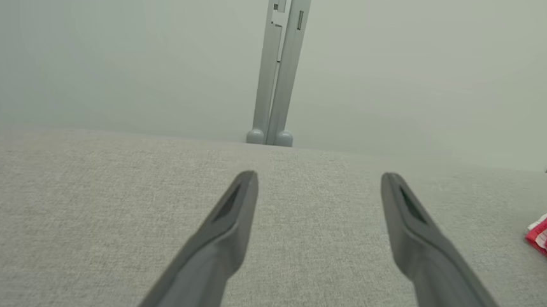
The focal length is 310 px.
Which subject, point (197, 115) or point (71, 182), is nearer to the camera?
point (71, 182)

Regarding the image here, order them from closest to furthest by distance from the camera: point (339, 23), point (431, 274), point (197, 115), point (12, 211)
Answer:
point (431, 274) < point (12, 211) < point (339, 23) < point (197, 115)

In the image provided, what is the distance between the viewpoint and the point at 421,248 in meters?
0.071

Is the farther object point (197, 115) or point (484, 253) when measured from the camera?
point (197, 115)

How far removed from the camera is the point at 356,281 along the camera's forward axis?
0.211 m

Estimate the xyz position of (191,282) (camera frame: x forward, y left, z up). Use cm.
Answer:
(6.7, 1.7, -2.7)

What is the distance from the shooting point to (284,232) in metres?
0.244

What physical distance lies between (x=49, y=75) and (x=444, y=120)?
2.847ft

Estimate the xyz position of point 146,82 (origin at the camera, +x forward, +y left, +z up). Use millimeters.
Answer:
(632, 243, 136)

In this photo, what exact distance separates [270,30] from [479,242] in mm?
510

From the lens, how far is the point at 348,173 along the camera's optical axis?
349 mm

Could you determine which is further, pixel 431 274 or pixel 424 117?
pixel 424 117

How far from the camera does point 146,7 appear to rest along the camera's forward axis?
0.568m

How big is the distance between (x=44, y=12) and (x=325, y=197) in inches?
22.62

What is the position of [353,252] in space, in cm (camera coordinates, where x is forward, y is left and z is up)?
(23.4, -6.2, -7.7)

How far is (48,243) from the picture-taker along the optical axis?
20.9cm

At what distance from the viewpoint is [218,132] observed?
705 millimetres

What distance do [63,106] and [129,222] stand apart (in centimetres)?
51.6

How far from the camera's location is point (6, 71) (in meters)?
0.588

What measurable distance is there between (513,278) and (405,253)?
0.242 meters

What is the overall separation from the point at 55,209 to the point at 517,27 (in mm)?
909

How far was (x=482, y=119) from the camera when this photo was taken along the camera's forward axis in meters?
0.784

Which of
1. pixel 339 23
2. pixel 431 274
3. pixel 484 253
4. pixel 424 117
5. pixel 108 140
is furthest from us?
pixel 424 117
